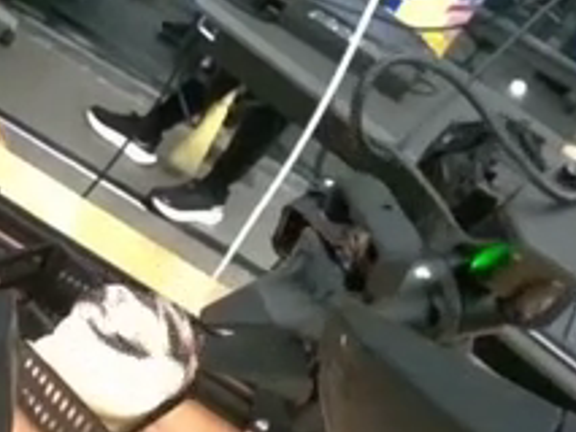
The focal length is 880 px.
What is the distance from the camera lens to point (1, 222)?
2.228 feet

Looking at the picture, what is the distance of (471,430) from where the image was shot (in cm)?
7.7

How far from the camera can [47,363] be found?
54.1 cm

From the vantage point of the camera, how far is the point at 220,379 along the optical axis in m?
0.692

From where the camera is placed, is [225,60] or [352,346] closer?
[352,346]

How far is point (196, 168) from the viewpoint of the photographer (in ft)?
9.718

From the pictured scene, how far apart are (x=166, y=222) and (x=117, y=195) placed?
0.171 m

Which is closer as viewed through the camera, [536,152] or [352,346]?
[352,346]

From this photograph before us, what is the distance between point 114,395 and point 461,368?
468mm

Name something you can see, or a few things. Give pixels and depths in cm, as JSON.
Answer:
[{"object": "basket", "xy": [63, 398], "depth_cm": 53.7}]

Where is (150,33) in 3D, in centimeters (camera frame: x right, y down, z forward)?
(-59.4, -78.8, 372.4)

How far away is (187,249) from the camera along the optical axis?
8.514 feet

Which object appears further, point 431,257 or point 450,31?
point 450,31

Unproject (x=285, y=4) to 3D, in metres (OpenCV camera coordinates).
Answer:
(-0.007, -0.271, 1.136)

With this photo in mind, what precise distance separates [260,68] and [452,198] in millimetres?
552

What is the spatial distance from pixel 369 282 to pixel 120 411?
168 mm

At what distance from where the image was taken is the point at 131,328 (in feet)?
1.812

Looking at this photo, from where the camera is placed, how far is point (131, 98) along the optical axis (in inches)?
131.81
